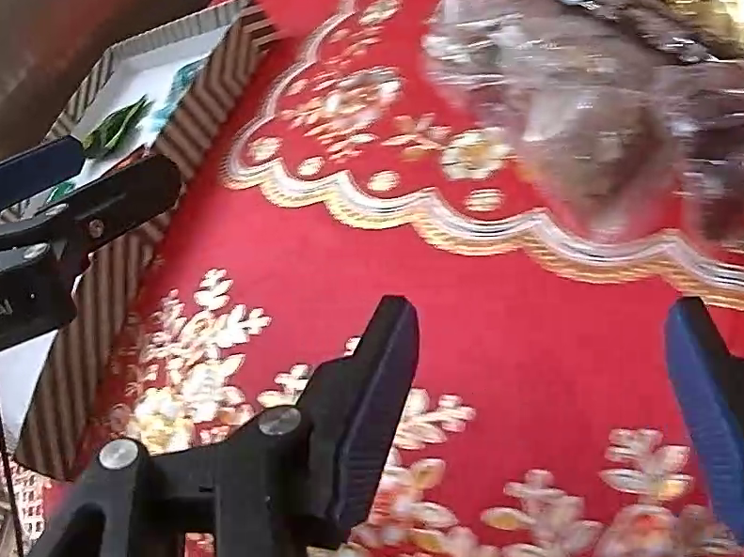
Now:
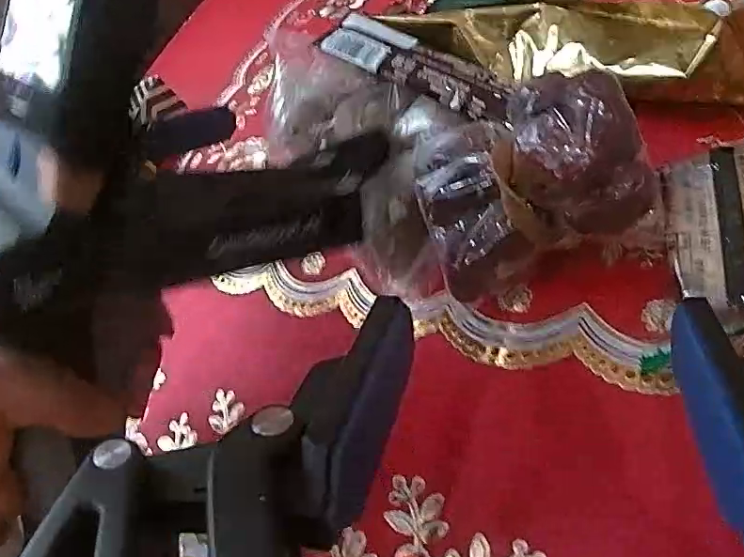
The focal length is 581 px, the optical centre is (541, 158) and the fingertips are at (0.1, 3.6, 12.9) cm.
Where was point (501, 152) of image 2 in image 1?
out of view
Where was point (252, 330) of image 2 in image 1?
[404, 266]
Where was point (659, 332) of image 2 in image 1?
out of view
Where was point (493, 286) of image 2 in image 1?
[737, 223]
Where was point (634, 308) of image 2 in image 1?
out of view
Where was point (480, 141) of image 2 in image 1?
[742, 80]
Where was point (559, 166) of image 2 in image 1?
out of view
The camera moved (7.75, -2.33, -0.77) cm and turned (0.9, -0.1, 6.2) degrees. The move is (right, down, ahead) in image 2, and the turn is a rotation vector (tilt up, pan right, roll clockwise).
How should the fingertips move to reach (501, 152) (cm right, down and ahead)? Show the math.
In image 1: out of view, so can't triangulate
Estimated depth ≈ 16.8 cm
Right of the camera = (x - centre x) · depth / focal length = (501 - 541) · 16.8 / 581 = -1.2 cm
Down from the camera = (y - centre y) · depth / focal length = (152 - 158) · 16.8 / 581 = -0.2 cm
Offset = (right, down, depth) - fingertips = (-1.2, -0.2, 16.8) - (0.1, 3.6, 12.9) = (-1.3, -3.8, 3.9) cm
Is that point where the fingertips would close? no
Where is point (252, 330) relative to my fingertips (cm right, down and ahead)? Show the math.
In image 1: (404, 266)
Lens distortion: too large to triangulate
Estimated depth ≈ 22.2 cm
Right of the camera ≈ -12.6 cm
Down from the camera ≈ 7.5 cm
Offset = (right, down, depth) - fingertips = (-12.6, 7.5, 22.2) - (0.1, 3.6, 12.9) = (-12.7, 3.9, 9.3) cm
Is that point where the fingertips would close? no
